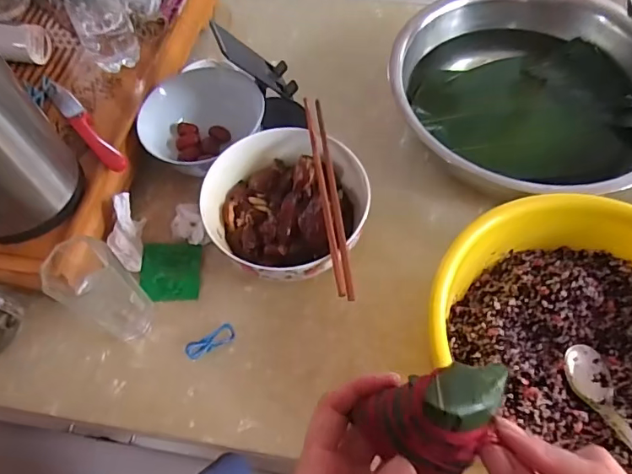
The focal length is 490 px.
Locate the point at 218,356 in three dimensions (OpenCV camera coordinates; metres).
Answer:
(-0.101, 0.124, 0.505)

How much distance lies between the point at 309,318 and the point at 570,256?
280mm

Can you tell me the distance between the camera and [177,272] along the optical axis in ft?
1.80

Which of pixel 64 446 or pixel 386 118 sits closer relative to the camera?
pixel 386 118

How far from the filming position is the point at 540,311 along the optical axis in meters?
0.47

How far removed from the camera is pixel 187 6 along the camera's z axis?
2.265 feet

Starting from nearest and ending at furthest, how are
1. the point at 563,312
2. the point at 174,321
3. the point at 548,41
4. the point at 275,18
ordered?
the point at 563,312 → the point at 174,321 → the point at 548,41 → the point at 275,18

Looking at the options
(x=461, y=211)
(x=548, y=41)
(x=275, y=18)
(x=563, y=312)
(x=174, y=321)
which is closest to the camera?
(x=563, y=312)

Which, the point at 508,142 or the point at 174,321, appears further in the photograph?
the point at 508,142

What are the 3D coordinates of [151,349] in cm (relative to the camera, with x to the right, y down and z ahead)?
(-17.4, 11.9, 51.2)

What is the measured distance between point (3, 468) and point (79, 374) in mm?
436

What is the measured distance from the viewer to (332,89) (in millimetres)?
681

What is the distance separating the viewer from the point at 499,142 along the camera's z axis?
0.61 meters

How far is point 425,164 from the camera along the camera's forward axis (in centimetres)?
62.3

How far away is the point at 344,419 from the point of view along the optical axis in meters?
0.26

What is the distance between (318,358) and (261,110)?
0.30m

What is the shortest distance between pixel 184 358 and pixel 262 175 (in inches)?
8.50

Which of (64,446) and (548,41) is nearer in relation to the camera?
(548,41)

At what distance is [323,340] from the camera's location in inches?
20.04

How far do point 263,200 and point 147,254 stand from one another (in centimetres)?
14.8

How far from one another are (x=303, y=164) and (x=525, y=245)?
25.2 cm

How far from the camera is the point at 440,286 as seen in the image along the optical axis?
1.404 ft

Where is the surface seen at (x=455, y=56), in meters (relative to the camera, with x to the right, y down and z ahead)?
(0.192, -0.250, 0.671)
